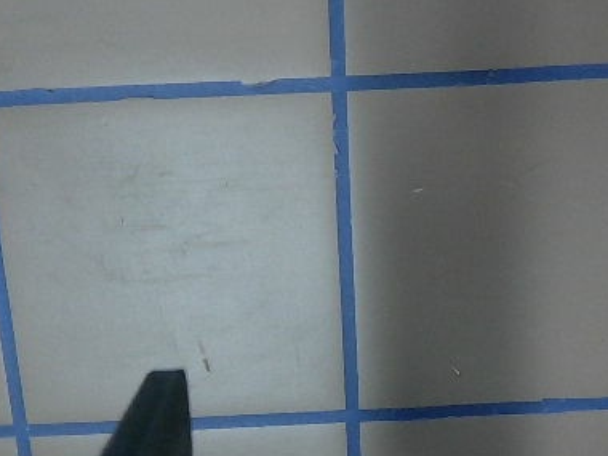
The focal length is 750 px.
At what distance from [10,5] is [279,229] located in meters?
0.224

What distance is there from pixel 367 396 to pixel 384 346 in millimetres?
40

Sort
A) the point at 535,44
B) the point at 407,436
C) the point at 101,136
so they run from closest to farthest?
the point at 535,44 → the point at 101,136 → the point at 407,436

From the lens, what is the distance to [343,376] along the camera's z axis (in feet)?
1.756

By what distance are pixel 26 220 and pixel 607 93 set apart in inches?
15.62

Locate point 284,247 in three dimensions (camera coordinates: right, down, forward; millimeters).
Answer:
(-13, 13, 515)

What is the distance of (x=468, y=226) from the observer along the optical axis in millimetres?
503

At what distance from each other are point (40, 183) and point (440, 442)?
0.333m

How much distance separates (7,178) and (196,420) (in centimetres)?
21.2

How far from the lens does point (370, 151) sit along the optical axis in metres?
0.495

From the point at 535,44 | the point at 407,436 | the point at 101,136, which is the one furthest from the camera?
the point at 407,436

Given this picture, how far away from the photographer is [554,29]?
469 millimetres

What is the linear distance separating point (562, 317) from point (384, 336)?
0.125 m

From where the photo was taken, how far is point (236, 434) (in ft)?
1.807

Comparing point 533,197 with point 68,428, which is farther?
point 68,428

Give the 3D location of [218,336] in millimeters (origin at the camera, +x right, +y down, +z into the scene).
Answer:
(-59, 76, 533)

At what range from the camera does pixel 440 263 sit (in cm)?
51.1

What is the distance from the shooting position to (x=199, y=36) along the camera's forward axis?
484mm

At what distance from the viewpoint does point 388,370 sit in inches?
20.96

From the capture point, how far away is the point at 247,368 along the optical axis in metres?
0.538

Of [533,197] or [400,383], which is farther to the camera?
[400,383]

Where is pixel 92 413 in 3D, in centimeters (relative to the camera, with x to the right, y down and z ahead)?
(-15.1, 13.2, 55.3)
